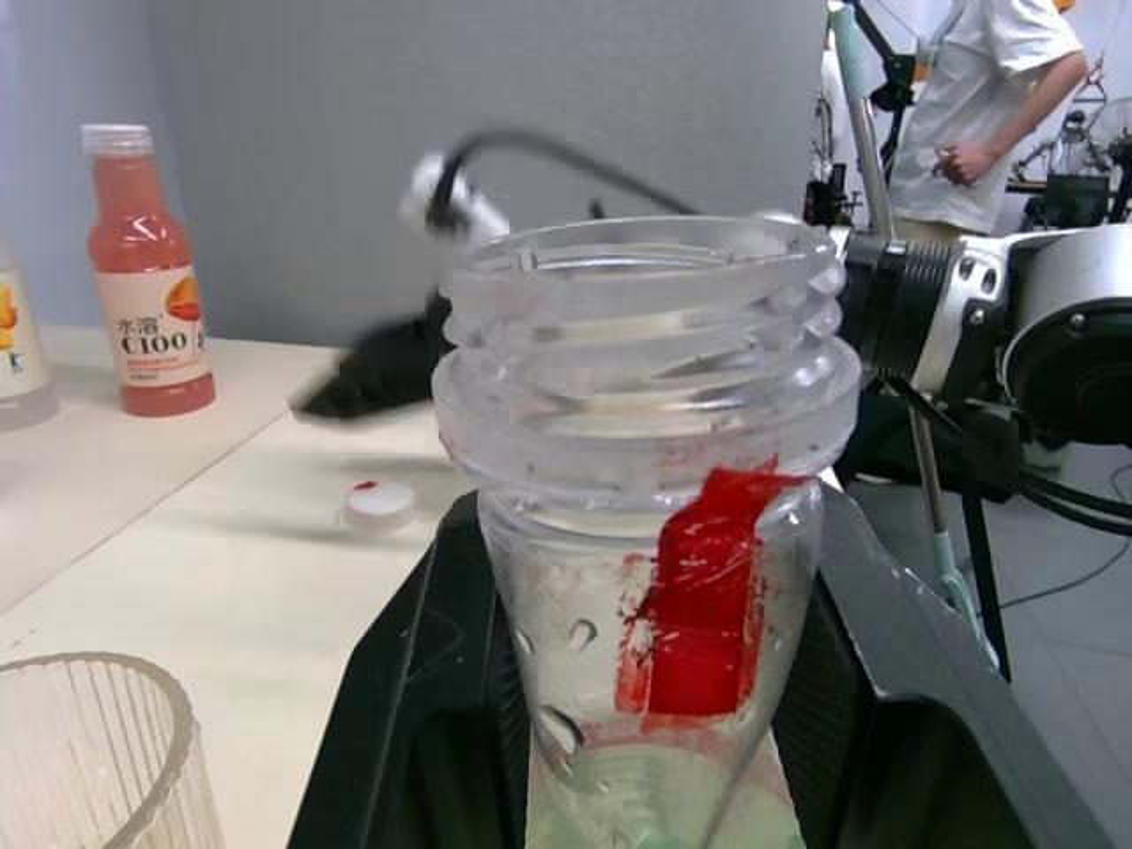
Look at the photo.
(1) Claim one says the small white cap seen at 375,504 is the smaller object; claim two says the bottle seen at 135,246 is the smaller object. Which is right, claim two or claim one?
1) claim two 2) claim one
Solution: 2
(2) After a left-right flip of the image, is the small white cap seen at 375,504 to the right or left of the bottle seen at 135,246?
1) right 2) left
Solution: 2
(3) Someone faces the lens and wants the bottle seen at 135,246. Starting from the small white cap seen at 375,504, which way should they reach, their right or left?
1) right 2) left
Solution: 1
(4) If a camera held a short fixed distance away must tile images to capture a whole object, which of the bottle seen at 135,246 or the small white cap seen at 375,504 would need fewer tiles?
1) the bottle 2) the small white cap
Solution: 2
